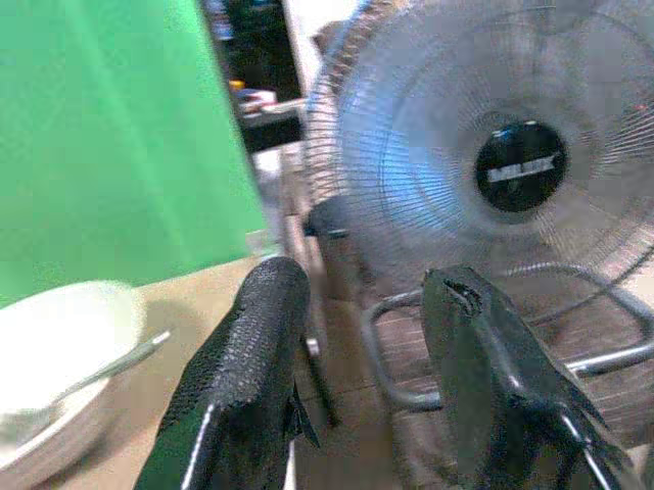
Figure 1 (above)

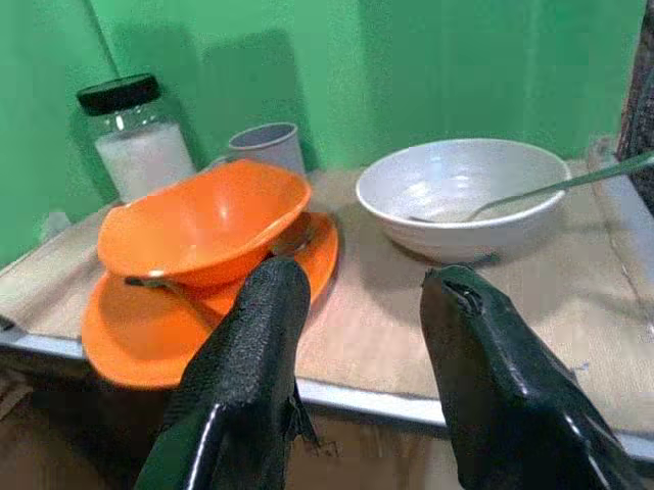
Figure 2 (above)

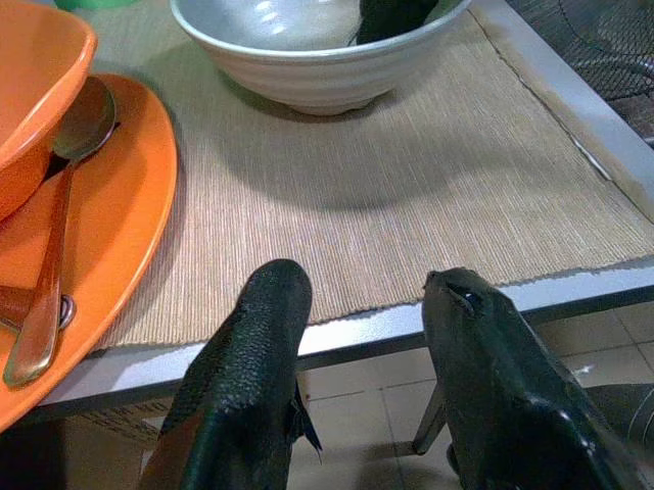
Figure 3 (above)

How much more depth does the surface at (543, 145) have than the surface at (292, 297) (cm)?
12.4 cm behind.

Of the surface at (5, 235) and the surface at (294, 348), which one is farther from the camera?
The surface at (5, 235), by depth.

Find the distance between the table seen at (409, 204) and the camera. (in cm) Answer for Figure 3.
About 19.2 cm from the camera.

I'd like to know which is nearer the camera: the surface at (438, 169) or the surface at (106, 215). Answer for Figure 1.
The surface at (106, 215).

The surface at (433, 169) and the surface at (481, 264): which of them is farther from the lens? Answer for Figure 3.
It would be the surface at (433, 169).

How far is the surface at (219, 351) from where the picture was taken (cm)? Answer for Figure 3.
Close to 6.6 cm.

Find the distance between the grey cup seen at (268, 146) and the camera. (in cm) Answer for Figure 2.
It's 43.0 cm away.

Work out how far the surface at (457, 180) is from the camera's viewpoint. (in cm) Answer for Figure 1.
It's roughly 44.4 cm from the lens.

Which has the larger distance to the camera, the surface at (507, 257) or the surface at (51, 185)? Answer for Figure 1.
That's the surface at (507, 257).

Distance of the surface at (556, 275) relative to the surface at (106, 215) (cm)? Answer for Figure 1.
They're about 49.7 cm apart.

